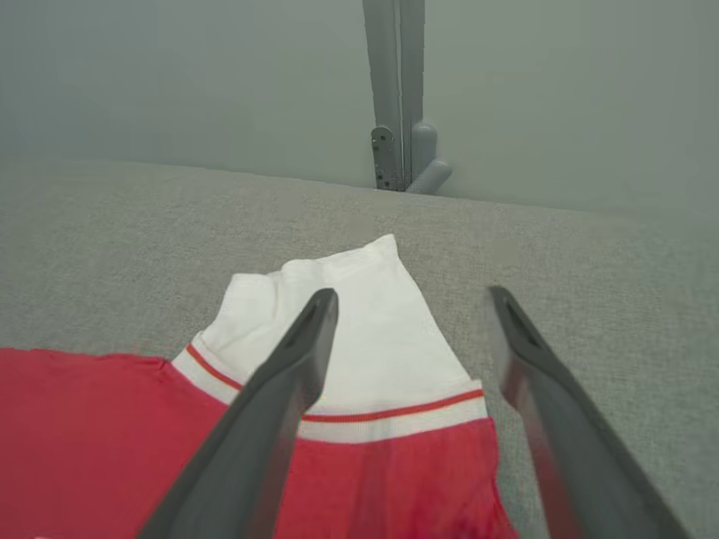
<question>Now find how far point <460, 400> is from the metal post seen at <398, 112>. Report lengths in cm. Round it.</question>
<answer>46 cm</answer>
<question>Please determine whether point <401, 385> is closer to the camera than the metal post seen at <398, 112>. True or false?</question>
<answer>True</answer>
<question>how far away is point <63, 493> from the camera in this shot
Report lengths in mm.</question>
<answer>176 mm</answer>
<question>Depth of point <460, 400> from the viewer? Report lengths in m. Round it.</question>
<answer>0.19 m</answer>
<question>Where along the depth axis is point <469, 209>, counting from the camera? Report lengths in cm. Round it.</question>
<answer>29 cm</answer>
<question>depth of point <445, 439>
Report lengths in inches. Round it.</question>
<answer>7 in</answer>
